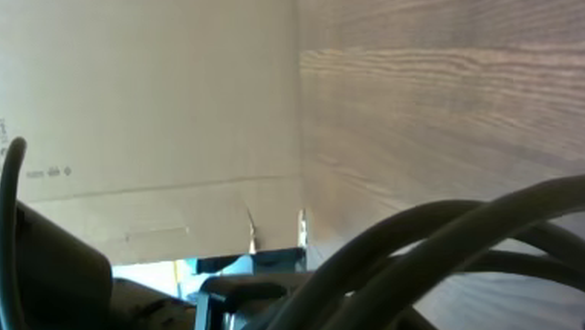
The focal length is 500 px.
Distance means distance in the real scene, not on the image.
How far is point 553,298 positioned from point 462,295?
113mm

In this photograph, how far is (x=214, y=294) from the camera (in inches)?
5.76

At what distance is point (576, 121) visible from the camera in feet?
1.140

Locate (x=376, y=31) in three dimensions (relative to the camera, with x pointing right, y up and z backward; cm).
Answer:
(9.3, 15.3, -60.7)

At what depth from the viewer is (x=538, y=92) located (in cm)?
37.6

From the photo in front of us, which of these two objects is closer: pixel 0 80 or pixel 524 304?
pixel 524 304

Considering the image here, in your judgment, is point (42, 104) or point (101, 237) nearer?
point (42, 104)

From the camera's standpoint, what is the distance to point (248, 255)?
101.4 centimetres

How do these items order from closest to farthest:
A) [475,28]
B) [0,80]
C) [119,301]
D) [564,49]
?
1. [119,301]
2. [564,49]
3. [475,28]
4. [0,80]

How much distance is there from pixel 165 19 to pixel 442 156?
54.9cm

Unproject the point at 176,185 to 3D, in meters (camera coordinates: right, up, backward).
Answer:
(-0.215, -0.038, -0.893)

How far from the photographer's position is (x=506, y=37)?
404 mm

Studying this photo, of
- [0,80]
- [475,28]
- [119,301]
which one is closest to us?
[119,301]

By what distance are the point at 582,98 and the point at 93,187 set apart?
74.1 cm

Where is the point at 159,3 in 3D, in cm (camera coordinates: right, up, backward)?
(-22.6, 27.1, -83.3)

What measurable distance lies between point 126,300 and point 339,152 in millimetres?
576

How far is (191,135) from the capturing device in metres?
0.886

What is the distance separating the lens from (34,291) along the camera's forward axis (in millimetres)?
157

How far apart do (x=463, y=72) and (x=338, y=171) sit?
33.5 cm

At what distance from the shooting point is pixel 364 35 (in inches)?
25.22

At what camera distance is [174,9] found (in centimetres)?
84.2

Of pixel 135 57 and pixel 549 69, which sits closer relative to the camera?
pixel 549 69

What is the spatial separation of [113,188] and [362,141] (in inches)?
18.04
